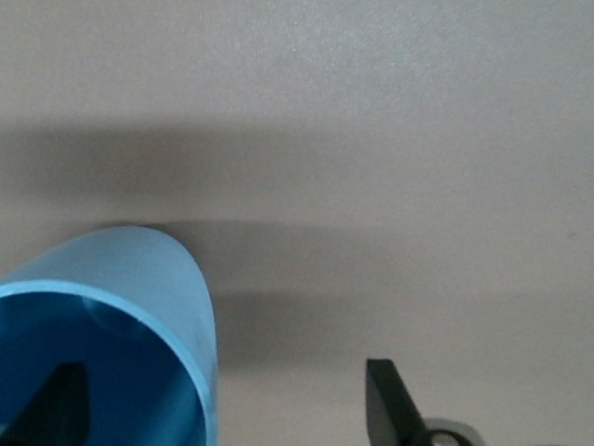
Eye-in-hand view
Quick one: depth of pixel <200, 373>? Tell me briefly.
Its depth is about 12.9 centimeters.
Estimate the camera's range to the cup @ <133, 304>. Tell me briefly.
12.7 centimeters from the camera.
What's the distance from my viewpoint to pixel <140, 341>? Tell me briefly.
Depth: 22.7 centimeters.
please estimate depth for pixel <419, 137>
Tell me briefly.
21.8 centimeters or so.
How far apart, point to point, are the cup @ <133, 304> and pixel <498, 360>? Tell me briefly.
I get 17.4 centimeters.
